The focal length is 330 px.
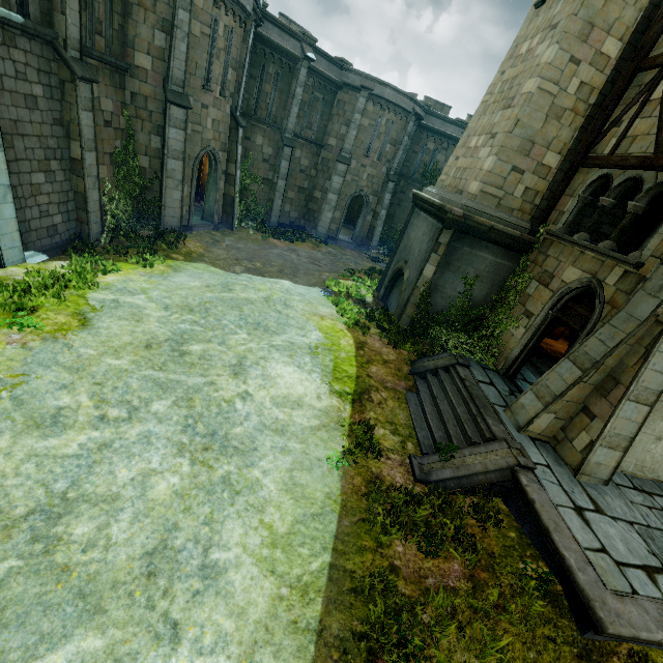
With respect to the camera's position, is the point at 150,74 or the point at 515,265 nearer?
the point at 515,265

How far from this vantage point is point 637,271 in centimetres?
745

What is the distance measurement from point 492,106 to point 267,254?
11.3 m

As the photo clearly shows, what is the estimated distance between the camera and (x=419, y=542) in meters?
5.99

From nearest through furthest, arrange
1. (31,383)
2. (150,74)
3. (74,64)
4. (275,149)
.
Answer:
(31,383) → (74,64) → (150,74) → (275,149)

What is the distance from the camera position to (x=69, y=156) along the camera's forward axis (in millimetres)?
10641

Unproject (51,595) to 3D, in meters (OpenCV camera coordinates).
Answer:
(-3.33, 3.13, 3.94)

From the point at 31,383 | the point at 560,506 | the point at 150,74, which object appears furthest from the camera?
the point at 150,74

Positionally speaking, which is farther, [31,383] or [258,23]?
[258,23]

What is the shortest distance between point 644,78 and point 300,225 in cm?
1933

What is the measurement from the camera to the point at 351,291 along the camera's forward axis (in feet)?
50.7

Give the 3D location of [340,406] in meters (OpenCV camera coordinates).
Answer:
(0.22, 1.92, 8.45)

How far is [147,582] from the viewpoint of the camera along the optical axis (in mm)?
4324

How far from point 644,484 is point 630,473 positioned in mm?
329

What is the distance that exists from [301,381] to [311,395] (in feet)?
1.47

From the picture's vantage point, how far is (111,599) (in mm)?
4078

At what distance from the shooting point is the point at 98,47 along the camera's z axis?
1103cm

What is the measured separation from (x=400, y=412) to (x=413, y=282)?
5271 millimetres

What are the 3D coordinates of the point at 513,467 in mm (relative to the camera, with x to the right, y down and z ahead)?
(3848, 2883, 7016)

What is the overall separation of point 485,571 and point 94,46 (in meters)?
17.7

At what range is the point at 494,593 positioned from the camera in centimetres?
531

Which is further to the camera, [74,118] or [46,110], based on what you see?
[74,118]

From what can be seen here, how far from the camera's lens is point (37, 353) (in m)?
6.46
